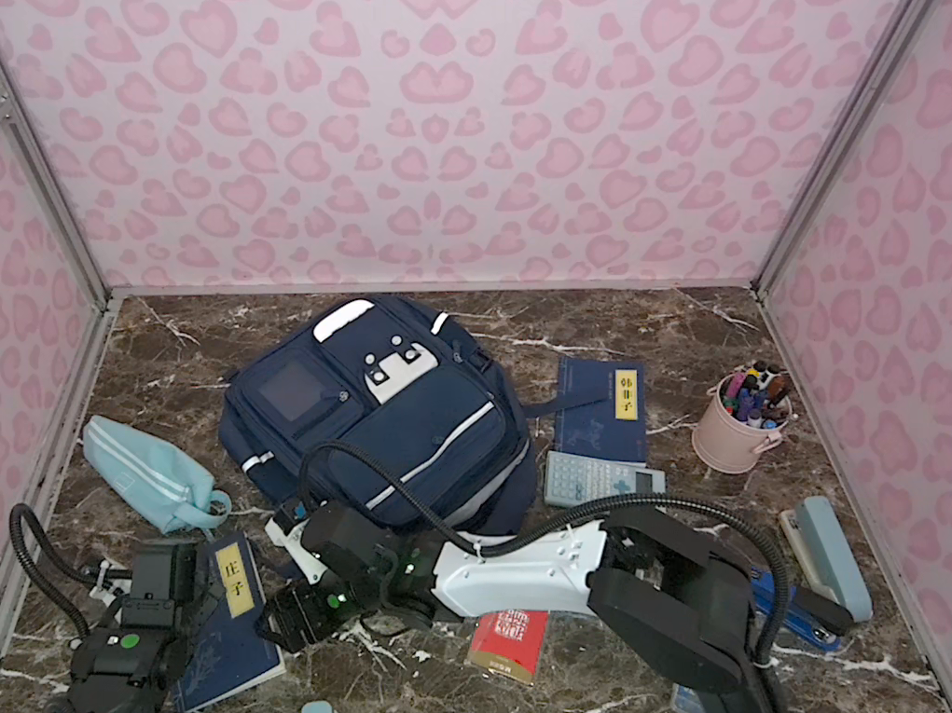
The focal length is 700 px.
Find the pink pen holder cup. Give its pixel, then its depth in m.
(749, 415), 0.903 m
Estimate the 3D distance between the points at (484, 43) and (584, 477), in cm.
61.1
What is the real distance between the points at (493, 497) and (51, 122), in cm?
82.4
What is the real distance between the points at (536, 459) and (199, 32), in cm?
74.8
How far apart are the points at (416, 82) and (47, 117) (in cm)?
53.5
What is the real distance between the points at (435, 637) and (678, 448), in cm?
45.2
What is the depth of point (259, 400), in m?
1.012
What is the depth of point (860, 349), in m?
1.045
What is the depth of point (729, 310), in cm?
119.9
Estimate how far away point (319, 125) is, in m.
1.032
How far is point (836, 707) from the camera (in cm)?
80.2
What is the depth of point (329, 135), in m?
1.047
